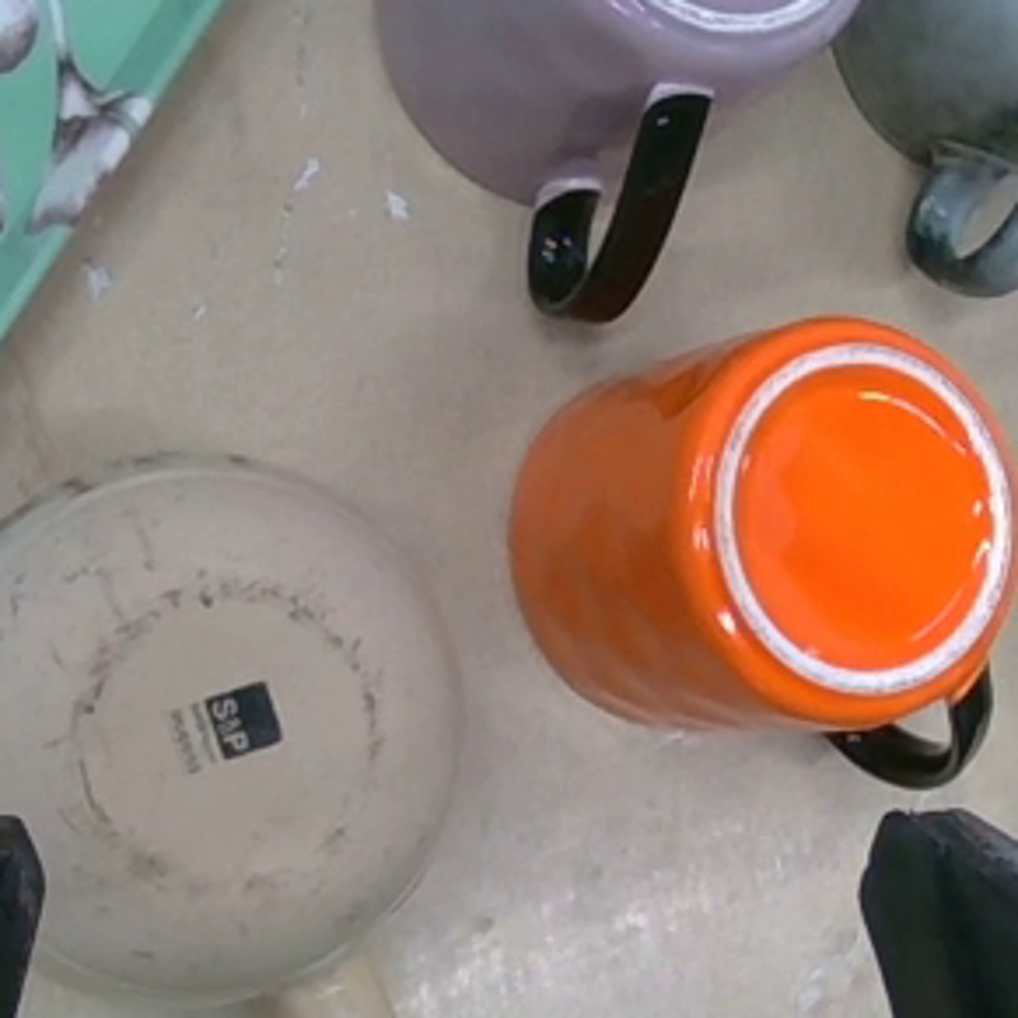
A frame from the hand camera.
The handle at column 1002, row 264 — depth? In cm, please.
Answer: approx. 35.8 cm
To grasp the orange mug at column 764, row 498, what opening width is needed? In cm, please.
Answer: approx. 11.0 cm
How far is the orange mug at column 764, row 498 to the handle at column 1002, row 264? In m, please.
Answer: approx. 0.112 m
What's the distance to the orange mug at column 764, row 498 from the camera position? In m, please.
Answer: approx. 0.290 m
